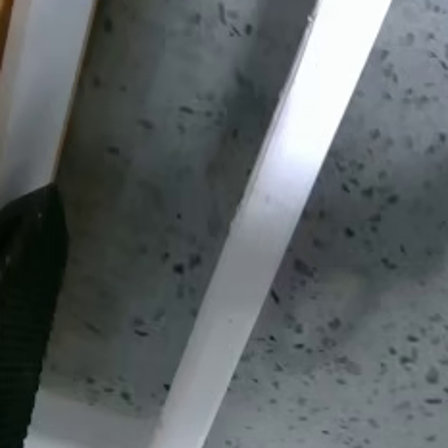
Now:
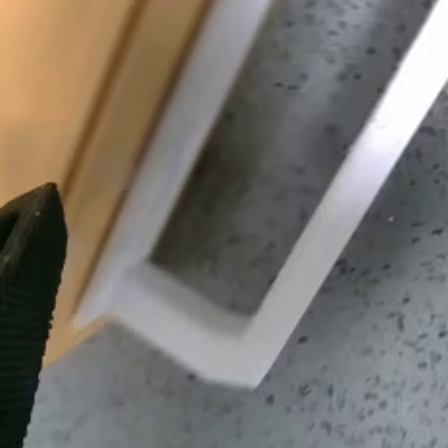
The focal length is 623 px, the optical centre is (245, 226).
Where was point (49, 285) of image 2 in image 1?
on the gripper
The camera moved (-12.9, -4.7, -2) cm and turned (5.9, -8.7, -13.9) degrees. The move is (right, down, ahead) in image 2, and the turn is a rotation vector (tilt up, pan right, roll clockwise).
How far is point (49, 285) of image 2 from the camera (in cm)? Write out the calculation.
In image 1: it moves with the camera, so can't triangulate
Depth by eye ~ 10.9 cm
